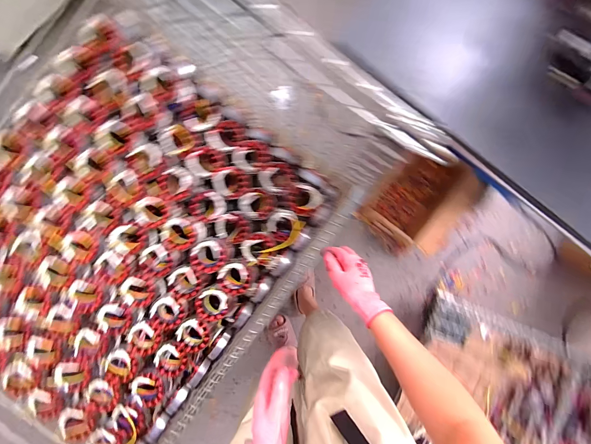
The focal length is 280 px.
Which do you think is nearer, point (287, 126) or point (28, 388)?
point (28, 388)

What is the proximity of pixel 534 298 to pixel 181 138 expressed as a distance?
1435 mm

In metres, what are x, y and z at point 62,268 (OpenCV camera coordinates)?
(-0.586, 0.118, 0.694)

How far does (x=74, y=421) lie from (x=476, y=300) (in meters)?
1.396

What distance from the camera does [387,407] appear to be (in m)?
0.538

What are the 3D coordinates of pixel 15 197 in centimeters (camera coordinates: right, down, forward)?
(-68.6, -6.0, 67.9)

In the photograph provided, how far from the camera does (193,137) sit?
76.5 centimetres

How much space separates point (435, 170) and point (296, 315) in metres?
0.779

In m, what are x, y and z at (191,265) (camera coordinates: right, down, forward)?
(-0.265, 0.110, 0.709)

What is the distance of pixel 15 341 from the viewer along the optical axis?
688 millimetres

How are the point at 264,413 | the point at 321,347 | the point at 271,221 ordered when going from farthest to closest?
the point at 271,221, the point at 321,347, the point at 264,413

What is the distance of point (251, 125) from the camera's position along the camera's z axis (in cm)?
78.0

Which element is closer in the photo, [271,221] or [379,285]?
[271,221]

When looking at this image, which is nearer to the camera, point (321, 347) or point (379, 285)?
point (321, 347)

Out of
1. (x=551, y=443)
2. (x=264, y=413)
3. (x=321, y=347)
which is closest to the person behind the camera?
(x=264, y=413)

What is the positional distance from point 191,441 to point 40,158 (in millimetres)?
1075

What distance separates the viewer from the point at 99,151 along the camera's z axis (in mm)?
696

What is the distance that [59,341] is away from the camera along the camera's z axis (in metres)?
0.699

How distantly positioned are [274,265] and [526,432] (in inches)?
41.89

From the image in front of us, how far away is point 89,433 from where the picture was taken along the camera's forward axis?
685mm

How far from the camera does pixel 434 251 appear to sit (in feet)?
3.730

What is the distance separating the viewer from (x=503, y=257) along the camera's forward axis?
116.3 cm

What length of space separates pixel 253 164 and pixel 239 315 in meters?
0.413
